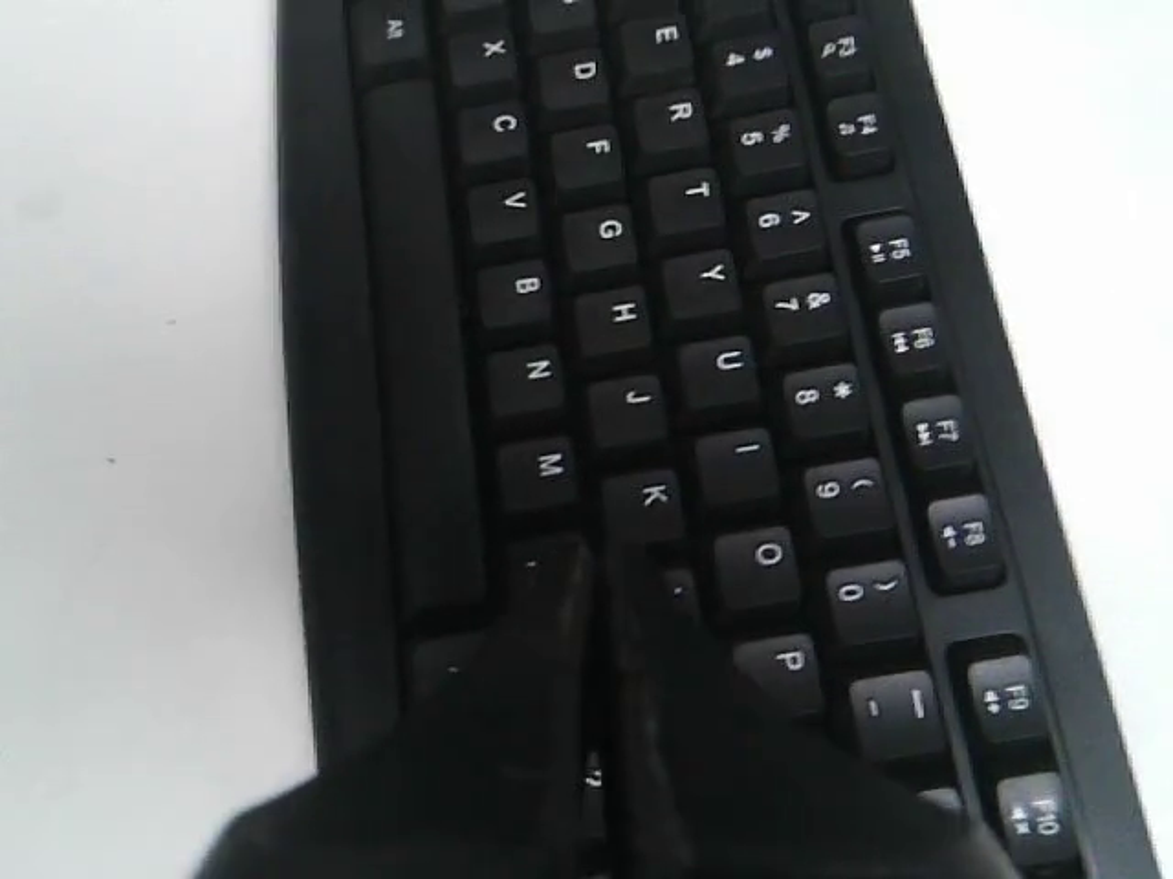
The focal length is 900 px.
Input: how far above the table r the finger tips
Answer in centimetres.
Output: 6.5 cm
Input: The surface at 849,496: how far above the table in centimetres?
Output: 2.0 cm
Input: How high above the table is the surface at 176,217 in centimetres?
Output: 0.0 cm
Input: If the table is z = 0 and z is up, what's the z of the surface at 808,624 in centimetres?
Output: 1.8 cm
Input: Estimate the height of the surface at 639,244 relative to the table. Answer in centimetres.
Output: 1.7 cm
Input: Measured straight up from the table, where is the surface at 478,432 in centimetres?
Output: 1.8 cm
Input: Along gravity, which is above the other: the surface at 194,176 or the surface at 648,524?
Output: The surface at 648,524
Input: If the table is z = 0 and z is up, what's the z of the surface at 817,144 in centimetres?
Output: 1.8 cm
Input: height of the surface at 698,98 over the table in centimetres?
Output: 2.0 cm
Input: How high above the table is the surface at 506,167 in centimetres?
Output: 1.8 cm
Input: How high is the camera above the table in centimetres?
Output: 19.0 cm
